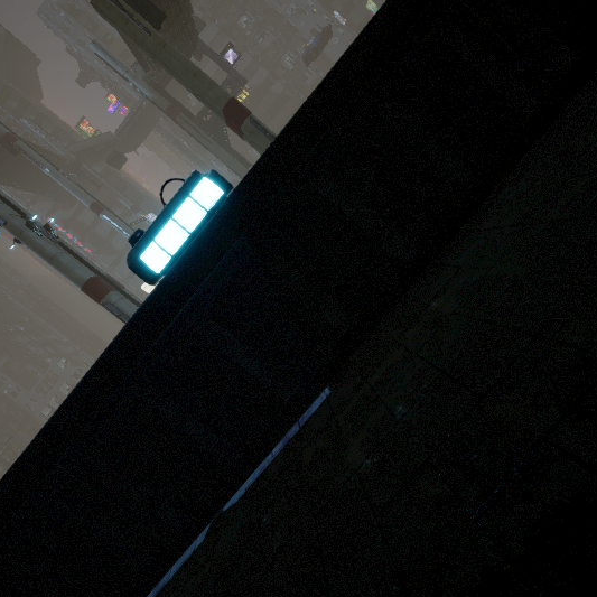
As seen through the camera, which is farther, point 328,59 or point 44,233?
point 328,59

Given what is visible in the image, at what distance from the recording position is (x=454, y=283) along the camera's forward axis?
300 centimetres

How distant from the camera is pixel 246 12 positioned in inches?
2082

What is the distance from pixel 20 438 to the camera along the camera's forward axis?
57.3 m

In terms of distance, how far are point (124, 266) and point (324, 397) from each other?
5808 cm

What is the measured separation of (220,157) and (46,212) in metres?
37.9

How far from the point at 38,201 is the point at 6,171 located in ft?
55.8

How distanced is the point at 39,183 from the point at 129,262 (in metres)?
51.7

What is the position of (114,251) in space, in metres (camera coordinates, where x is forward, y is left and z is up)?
(54.09, 28.52, 7.30)

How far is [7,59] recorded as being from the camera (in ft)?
177

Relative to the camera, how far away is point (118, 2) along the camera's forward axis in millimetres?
14373

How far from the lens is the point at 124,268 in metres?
54.5

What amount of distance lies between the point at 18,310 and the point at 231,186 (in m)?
69.5

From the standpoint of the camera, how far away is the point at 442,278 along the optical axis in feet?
10.6

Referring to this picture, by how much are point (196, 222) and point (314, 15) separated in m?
65.3

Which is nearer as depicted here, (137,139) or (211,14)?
(137,139)

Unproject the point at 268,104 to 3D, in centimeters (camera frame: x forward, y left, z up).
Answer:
(5165, 447, 2820)

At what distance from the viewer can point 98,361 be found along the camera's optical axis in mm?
3644

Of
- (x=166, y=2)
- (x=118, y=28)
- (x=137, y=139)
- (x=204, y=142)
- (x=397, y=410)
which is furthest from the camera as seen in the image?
(x=137, y=139)

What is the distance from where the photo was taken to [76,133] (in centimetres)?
6255

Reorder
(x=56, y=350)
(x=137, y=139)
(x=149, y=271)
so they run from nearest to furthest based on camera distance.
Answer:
(x=149, y=271) → (x=137, y=139) → (x=56, y=350)

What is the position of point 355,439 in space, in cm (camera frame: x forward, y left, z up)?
(260, -40, -101)

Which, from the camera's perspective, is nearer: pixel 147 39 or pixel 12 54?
pixel 147 39
